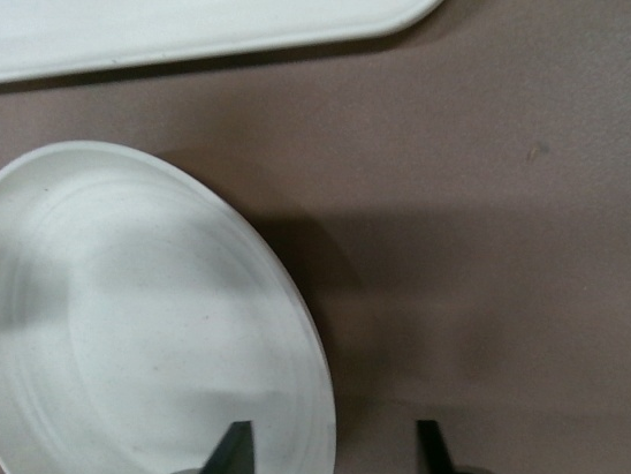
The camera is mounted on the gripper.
How much approach distance remains between the fingertips and the plate at column 151, row 325?
(a) 4.5 cm (b) 6.7 cm
-> (a)
how far left right up down to get on the plate at column 151, row 325
(a) right by 8.6 cm, down by 3.3 cm (b) right by 8.6 cm, up by 3.3 cm (c) left by 8.6 cm, down by 3.3 cm (d) left by 8.6 cm, up by 3.3 cm
-> (d)
